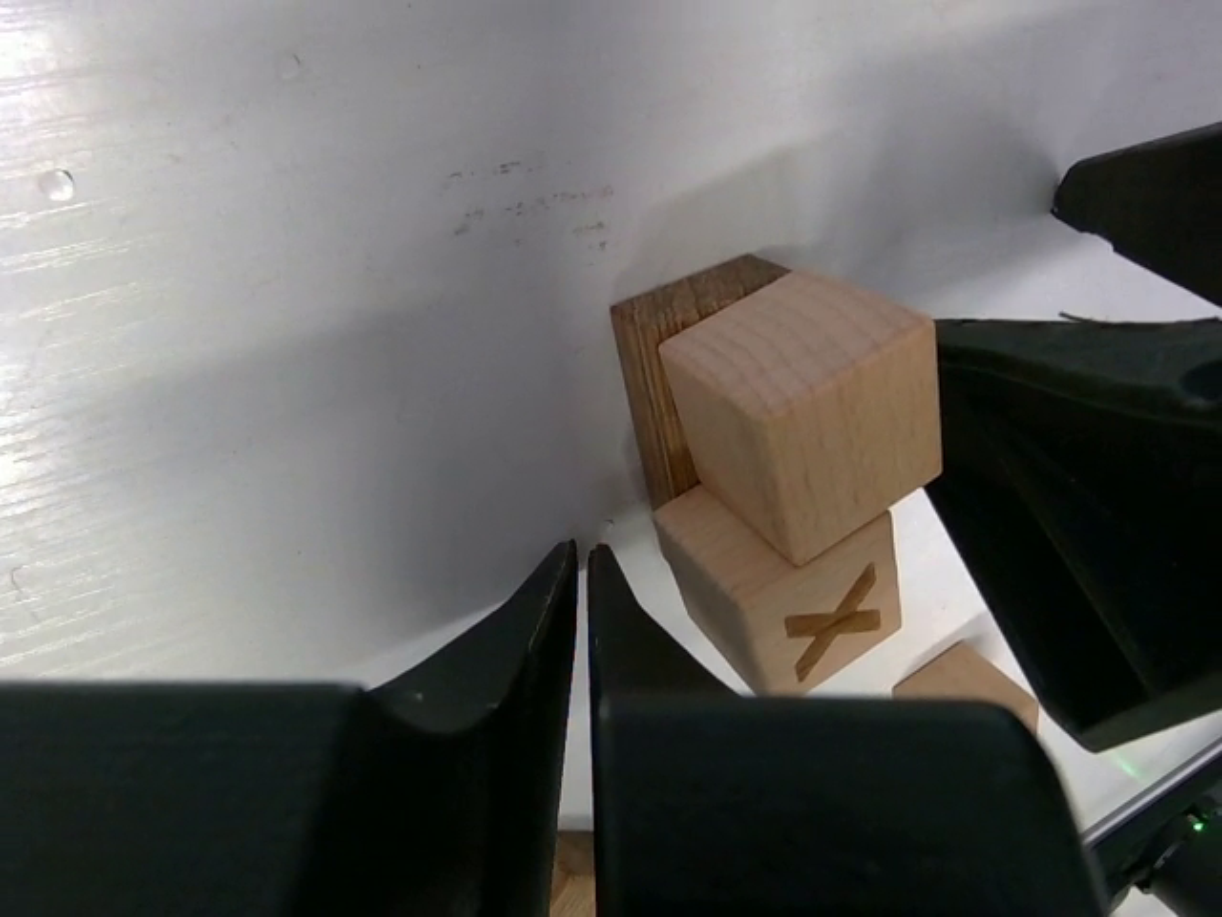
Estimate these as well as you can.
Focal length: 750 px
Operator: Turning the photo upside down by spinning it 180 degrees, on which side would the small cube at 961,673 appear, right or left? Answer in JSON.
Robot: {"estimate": "left"}
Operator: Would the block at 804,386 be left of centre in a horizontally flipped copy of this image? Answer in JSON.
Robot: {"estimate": "yes"}
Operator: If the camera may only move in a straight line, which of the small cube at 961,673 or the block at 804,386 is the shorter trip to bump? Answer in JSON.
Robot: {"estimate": "the block"}
